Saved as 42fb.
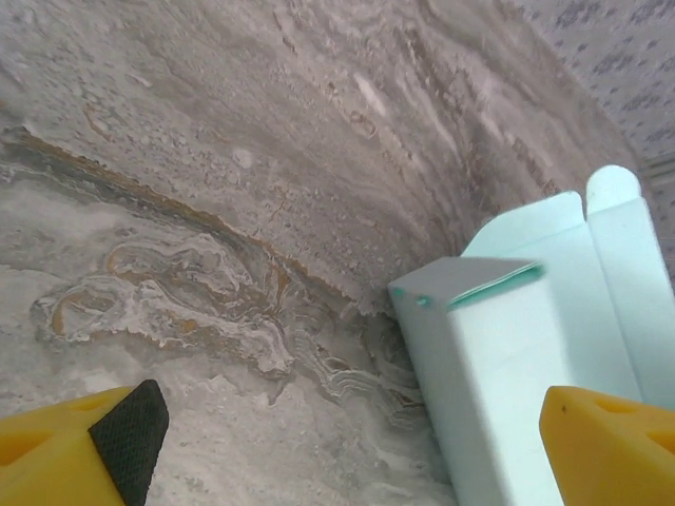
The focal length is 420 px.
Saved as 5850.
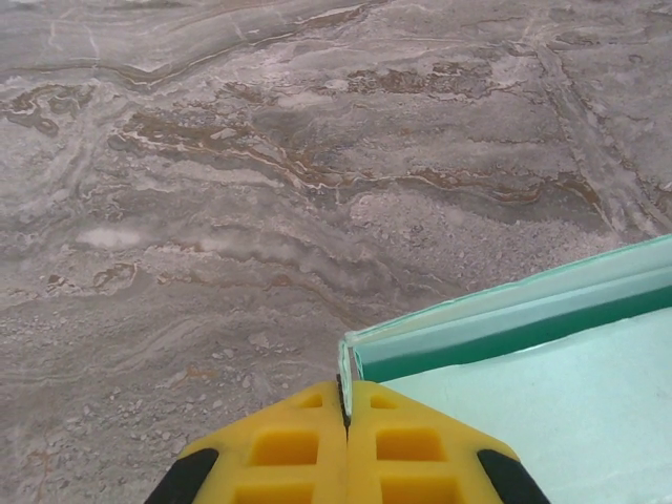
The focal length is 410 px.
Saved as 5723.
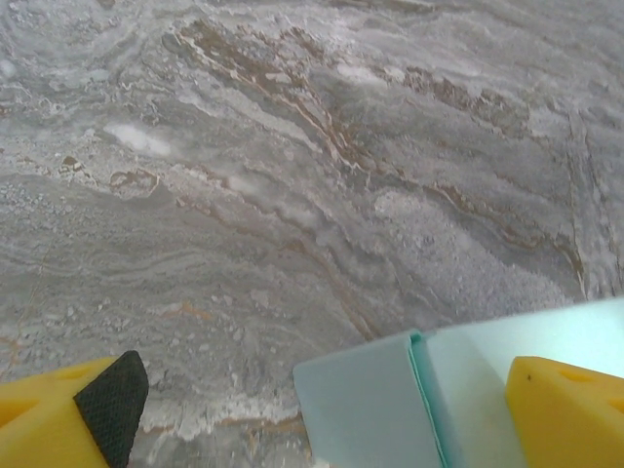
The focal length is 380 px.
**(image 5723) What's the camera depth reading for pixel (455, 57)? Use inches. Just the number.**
12.5

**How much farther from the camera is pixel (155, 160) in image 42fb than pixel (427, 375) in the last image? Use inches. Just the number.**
3.2

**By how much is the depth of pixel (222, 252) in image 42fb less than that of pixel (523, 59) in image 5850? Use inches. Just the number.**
6.1

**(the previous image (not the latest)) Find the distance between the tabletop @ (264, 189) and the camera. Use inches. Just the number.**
9.9

